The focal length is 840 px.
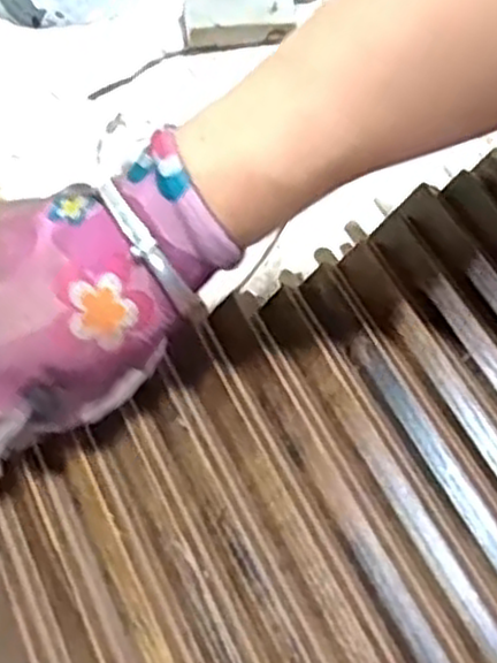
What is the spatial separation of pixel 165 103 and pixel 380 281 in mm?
205

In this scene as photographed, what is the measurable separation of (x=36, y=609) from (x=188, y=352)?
0.393 ft

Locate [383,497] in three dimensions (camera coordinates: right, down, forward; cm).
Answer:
(5.5, 6.7, 34.9)

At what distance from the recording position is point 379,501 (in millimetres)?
347

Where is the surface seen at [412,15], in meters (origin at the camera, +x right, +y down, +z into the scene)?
(0.055, -0.106, 0.275)

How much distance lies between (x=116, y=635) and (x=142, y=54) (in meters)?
0.355

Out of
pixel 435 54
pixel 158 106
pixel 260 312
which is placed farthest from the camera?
pixel 158 106

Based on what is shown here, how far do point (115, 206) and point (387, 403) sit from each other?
0.146 metres

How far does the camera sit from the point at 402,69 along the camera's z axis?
0.280 metres

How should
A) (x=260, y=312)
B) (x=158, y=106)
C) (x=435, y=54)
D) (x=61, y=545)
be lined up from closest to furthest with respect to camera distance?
(x=435, y=54), (x=61, y=545), (x=260, y=312), (x=158, y=106)

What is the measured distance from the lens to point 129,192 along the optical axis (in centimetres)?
30.8

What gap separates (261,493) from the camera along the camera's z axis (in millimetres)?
351

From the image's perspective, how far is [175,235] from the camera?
304 mm

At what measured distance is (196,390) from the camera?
1.229ft

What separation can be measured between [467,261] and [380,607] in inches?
6.42

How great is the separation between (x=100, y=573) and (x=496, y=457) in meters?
0.167

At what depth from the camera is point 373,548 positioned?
0.335 m

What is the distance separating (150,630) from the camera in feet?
1.085

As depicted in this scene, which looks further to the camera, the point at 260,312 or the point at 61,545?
the point at 260,312

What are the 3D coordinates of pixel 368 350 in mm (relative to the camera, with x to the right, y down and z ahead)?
(53, 8, 373)

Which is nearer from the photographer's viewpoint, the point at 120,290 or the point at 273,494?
the point at 120,290

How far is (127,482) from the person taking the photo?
35.7 centimetres

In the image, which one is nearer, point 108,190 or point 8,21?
point 108,190
